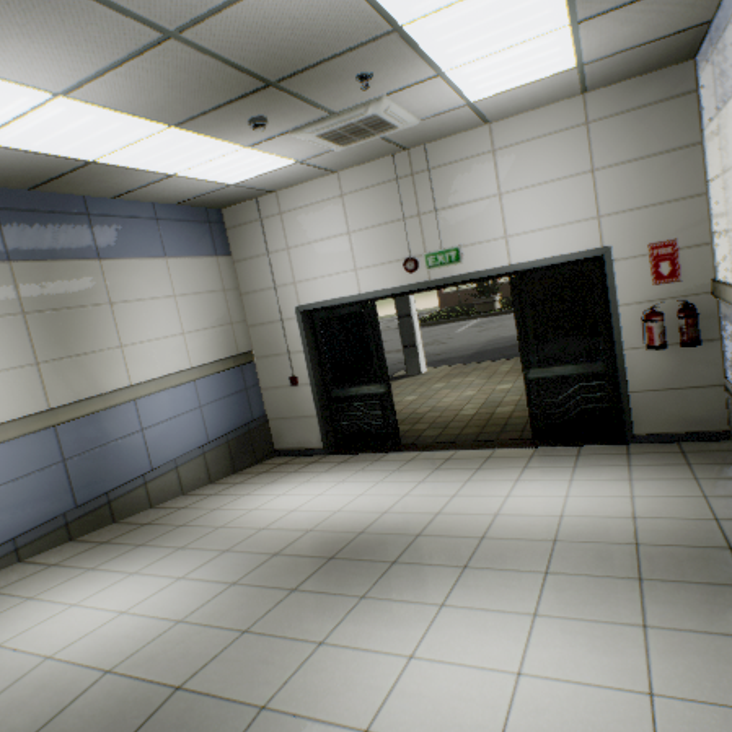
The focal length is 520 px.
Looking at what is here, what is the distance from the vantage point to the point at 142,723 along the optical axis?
229cm

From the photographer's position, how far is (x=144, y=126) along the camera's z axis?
4.10 meters

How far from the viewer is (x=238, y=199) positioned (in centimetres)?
733

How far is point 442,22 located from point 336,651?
3806mm

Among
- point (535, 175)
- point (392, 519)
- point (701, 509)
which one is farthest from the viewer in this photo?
point (535, 175)

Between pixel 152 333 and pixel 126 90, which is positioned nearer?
pixel 126 90

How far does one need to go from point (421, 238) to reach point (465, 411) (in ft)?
11.1

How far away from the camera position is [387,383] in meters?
7.48

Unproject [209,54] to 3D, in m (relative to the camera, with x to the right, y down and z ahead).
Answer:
(-0.98, -1.95, 3.24)

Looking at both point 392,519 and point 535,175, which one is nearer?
point 392,519

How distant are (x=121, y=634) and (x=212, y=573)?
2.75ft

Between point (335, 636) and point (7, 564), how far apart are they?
11.6 feet

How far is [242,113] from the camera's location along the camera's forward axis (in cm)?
424

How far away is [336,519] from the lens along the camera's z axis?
4.72 m

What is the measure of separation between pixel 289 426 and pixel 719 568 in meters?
6.00

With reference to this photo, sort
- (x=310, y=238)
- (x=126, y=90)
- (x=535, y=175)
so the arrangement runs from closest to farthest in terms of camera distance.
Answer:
1. (x=126, y=90)
2. (x=535, y=175)
3. (x=310, y=238)

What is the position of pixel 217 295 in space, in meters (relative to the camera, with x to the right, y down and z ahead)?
(-2.15, -1.01, 7.48)

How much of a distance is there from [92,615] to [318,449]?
4681 mm

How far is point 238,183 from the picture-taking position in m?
6.44

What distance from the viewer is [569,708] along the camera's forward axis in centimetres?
204

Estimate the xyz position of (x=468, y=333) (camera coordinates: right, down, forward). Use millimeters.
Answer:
(3951, -1269, 20355)

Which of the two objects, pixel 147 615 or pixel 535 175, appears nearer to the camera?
pixel 147 615

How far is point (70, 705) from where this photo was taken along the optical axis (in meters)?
2.48
